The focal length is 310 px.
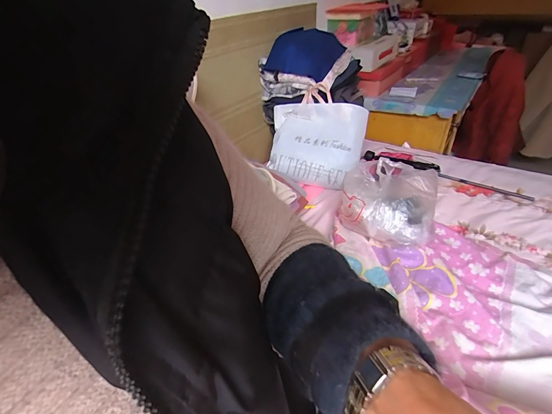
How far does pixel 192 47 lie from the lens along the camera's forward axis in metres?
0.127

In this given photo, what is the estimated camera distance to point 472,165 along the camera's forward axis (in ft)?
3.662

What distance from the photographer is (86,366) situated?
0.115 m

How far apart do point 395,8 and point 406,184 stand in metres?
1.556

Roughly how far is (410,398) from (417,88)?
1.513m

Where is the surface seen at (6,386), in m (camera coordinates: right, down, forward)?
(-0.090, 0.060, 0.103)

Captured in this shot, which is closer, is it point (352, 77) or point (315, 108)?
point (315, 108)

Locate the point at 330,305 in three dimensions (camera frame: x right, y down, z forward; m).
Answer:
(0.035, 0.063, 0.198)

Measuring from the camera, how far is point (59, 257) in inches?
3.71

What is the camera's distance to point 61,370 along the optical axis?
0.368 feet

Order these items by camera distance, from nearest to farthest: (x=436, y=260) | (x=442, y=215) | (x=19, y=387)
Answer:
1. (x=19, y=387)
2. (x=436, y=260)
3. (x=442, y=215)

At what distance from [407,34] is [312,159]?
1.276 meters

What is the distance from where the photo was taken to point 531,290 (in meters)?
0.634

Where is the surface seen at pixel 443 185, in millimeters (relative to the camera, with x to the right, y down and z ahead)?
(543, -71, 1005)

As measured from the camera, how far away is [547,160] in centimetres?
212.5

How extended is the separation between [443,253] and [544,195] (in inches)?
18.79

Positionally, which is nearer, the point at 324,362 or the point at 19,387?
the point at 19,387

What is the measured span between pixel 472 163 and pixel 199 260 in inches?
50.00

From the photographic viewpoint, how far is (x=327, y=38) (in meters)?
1.115

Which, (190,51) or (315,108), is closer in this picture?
(190,51)

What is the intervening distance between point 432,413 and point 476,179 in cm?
107.8

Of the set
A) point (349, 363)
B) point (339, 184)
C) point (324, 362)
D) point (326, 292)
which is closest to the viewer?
point (349, 363)

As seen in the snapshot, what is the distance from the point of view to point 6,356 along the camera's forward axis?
10.4 centimetres
